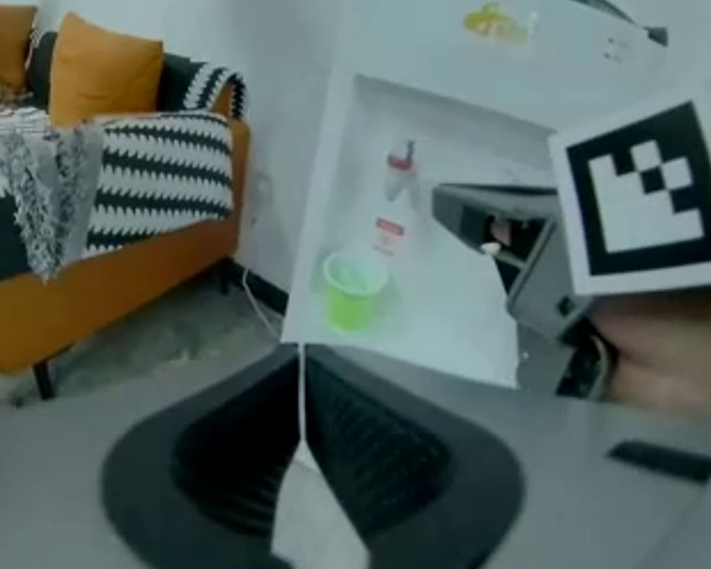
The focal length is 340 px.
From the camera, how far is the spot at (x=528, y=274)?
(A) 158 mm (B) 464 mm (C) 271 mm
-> (A) 158 mm
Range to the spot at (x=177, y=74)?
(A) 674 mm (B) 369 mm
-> (A) 674 mm
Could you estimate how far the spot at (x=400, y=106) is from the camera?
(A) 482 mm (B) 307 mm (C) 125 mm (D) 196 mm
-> (B) 307 mm
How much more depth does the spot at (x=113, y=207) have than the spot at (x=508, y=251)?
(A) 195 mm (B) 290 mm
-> (B) 290 mm
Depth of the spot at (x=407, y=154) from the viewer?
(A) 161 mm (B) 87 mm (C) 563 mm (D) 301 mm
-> (D) 301 mm
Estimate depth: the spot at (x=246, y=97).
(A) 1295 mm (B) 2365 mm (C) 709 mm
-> (C) 709 mm
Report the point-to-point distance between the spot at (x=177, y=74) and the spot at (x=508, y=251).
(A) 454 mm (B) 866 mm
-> (B) 866 mm
